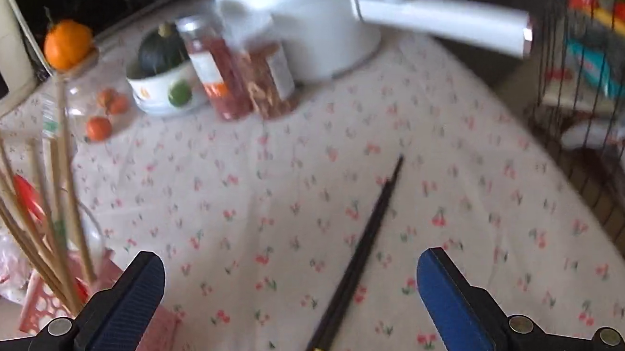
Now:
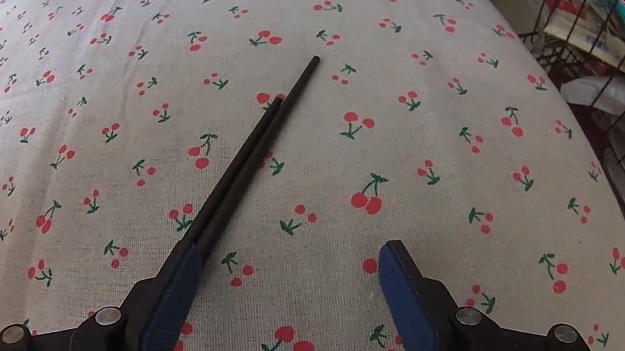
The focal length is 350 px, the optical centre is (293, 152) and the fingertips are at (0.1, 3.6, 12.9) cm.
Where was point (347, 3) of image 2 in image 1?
[411, 118]
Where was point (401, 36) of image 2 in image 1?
[448, 136]
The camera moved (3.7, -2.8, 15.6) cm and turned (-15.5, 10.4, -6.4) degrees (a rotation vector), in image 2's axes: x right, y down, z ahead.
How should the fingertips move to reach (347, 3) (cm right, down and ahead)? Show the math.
Match in image 1: (411, 118)
Lens distortion: too large to triangulate
Estimated depth: about 20.3 cm
Right of the camera: about 3.4 cm
Down from the camera: about -9.4 cm
From the fingertips = (right, down, depth) - fingertips = (3.4, -9.4, 20.3) - (0.1, 3.6, 12.9) = (3.3, -13.0, 7.4) cm
Between the fingers? no
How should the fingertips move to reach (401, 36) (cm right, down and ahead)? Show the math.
Match in image 1: (448, 136)
Lens distortion: too large to triangulate
Estimated depth: about 18.5 cm
Right of the camera: about 6.2 cm
Down from the camera: about -6.6 cm
From the fingertips = (right, down, depth) - fingertips = (6.2, -6.6, 18.5) - (0.1, 3.6, 12.9) = (6.1, -10.2, 5.6) cm
Between the fingers? no
